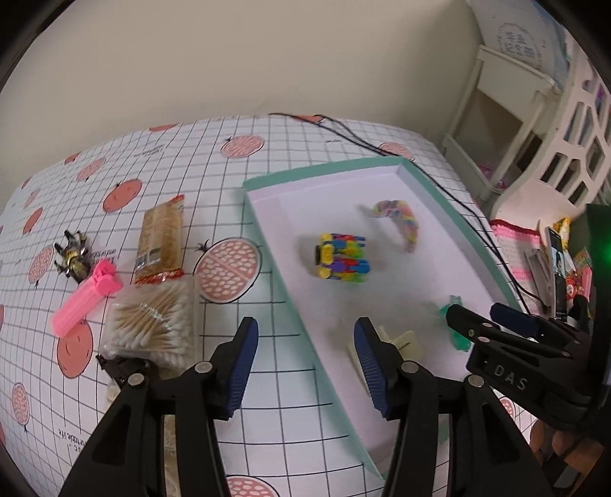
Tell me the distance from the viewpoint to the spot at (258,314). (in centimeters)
18.8 centimeters

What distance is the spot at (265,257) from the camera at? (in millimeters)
217 millimeters

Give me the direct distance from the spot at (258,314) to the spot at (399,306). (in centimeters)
12.5 centimeters

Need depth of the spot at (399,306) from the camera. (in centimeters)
20.0 centimeters

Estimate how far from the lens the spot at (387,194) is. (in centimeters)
28.0 centimeters

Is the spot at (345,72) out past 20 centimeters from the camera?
yes

